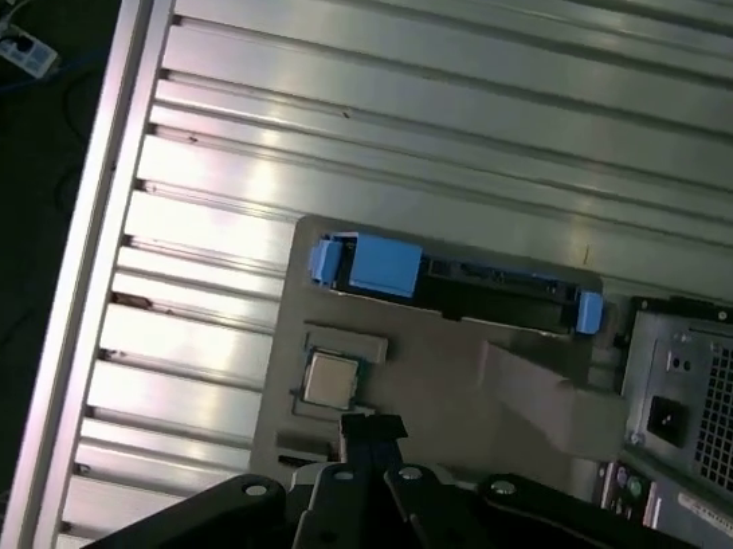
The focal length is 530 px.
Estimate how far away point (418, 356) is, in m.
0.361
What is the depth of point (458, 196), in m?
0.376
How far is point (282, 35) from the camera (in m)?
0.377
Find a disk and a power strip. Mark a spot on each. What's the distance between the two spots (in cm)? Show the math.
Disk: at (371, 263), depth ~ 21.2 cm
Power strip: at (10, 32), depth ~ 116.8 cm
Difference across the image ~ 86.7 cm
Depth difference = 116.8 - 21.2 = 95.6 cm
Straight-line distance = sqrt(difference across the image**2 + depth difference**2) = sqrt(86.7**2 + 95.6**2) = 129.1 cm
